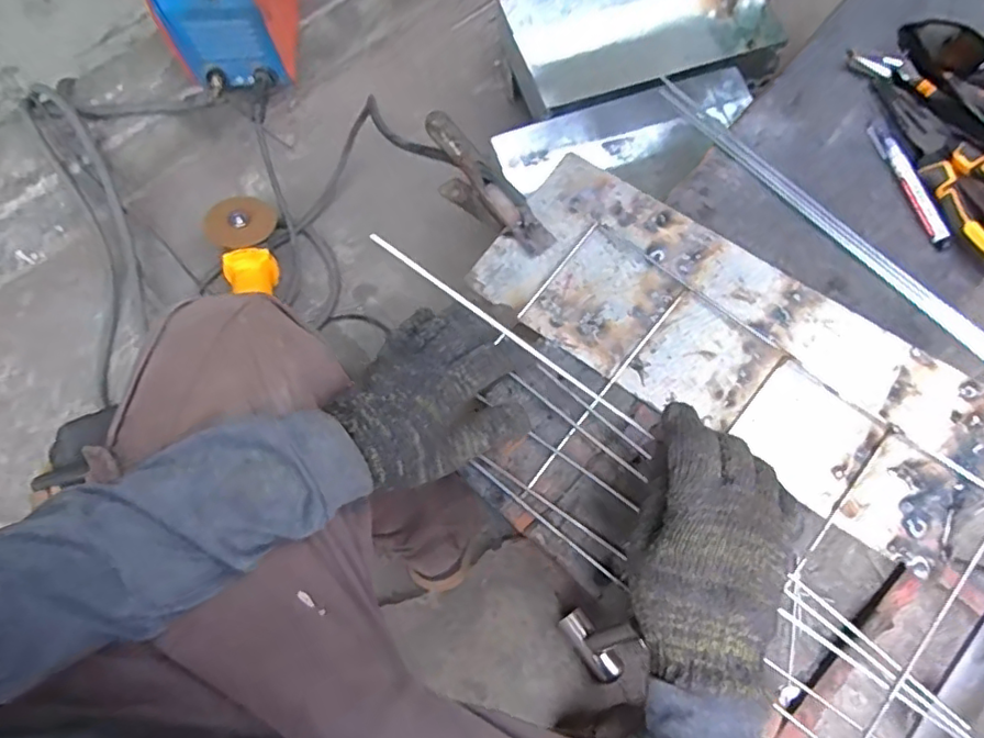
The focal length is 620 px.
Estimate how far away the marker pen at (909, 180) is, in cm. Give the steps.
Opposite edges: (876, 124), (947, 247)
Real size across the line of sight: about 12.1 cm
Size in the image = sqrt((947 - 876)^2 + (247 - 124)^2) = 142 px
Distance = focal length * real size / size in the image = 620 * 12.1 / 142 = 52.8 cm
